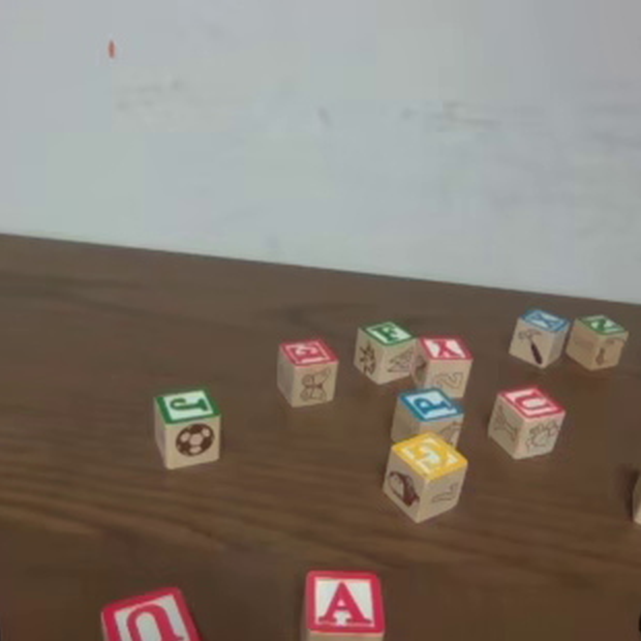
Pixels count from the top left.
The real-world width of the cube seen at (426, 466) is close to 4.7 cm.
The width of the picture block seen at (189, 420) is 3.4 cm.
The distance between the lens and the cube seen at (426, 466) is 34.3 cm.
